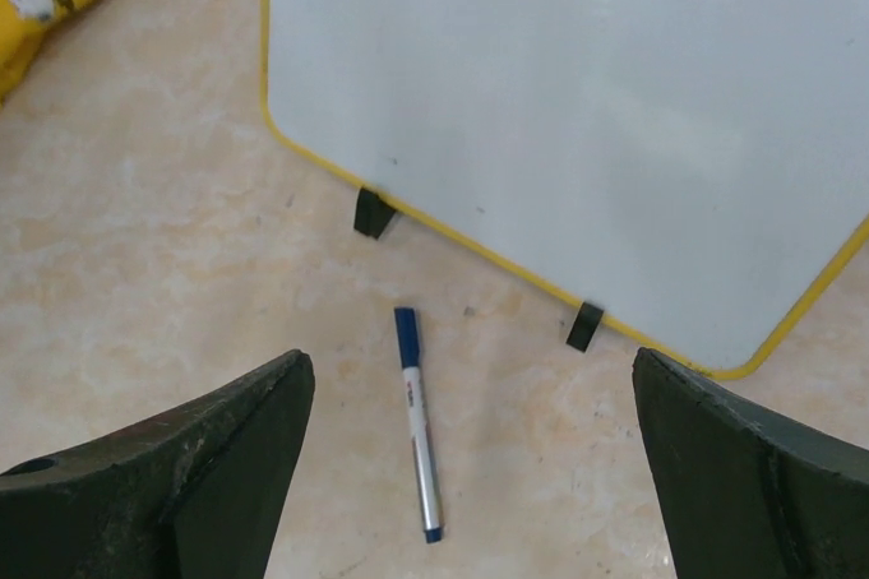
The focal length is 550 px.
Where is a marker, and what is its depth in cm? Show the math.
Position in the image: (402, 313)
Opposite edges: (404, 308), (436, 541)
Span in the image = √((436 - 404)² + (541 - 308)²) = 235 px
Actual span ≈ 13.7 cm
Depth = focal length · actual span / span in the image = 550 · 13.7 / 235 = 32.1 cm
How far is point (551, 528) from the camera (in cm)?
31.0
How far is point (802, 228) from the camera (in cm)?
24.5
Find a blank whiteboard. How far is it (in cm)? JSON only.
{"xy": [661, 134], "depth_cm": 25.5}
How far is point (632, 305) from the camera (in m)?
0.30
